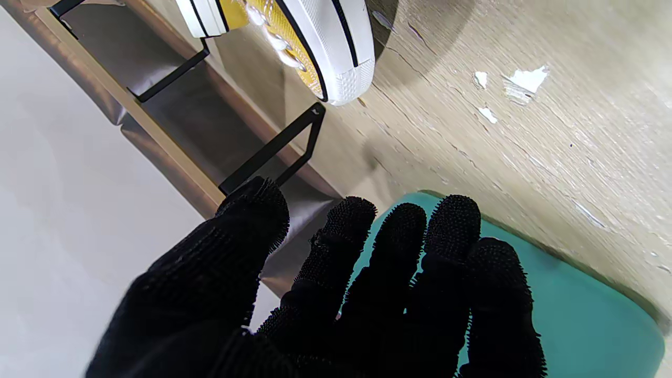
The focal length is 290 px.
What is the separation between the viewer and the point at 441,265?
105 millimetres

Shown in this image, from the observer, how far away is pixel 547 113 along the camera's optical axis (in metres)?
0.146

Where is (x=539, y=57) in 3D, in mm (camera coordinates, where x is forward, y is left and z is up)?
(130, -97, 66)

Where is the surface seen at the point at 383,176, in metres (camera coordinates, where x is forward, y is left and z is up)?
(0.352, -0.067, 0.029)

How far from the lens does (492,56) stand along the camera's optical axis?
147mm

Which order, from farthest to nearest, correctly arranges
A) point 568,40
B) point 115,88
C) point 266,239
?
point 115,88 → point 568,40 → point 266,239

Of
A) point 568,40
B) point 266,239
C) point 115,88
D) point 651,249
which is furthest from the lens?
point 115,88

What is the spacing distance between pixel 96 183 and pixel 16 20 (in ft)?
1.221

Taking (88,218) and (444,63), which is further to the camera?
(88,218)

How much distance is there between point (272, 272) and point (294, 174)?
0.191 m

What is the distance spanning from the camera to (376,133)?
288 millimetres

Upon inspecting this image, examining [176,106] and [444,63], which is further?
[176,106]

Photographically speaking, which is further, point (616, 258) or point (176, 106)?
point (176, 106)

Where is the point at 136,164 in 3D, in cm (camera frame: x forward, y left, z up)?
(53.3, 35.8, 6.8)

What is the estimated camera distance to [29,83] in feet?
1.720

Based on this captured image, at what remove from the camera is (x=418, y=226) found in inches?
4.77

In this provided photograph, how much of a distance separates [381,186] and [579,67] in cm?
26.0

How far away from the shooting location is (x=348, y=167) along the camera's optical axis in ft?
1.360

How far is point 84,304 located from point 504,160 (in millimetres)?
622

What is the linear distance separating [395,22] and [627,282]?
22.6 centimetres

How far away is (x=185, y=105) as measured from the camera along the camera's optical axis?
22.23 inches

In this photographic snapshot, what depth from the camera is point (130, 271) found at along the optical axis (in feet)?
1.618

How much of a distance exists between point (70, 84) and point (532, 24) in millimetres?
728
